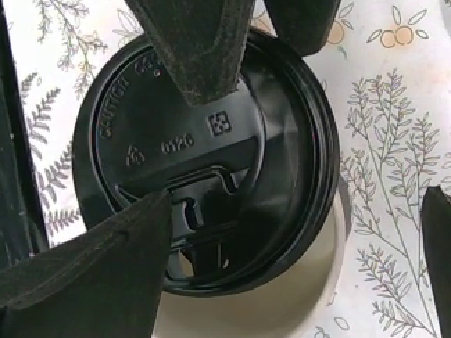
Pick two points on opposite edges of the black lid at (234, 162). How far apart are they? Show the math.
Actual size ≈ 8.4 cm
Endpoints: (73, 172), (338, 156)
Size in pixels = √((338 − 73)² + (172 − 156)²) = 265 px
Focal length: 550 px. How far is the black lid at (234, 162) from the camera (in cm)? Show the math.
Distance from the camera = focal length × actual size ÷ size in pixels = 550 × 8.4 ÷ 265 = 17.4 cm
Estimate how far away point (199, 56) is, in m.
0.122
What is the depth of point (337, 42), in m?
0.285
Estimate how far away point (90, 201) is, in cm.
17.1
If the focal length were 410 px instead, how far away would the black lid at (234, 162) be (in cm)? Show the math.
Distance from the camera = focal length × actual size ÷ size in pixels = 410 × 8.4 ÷ 265 = 13.0 cm
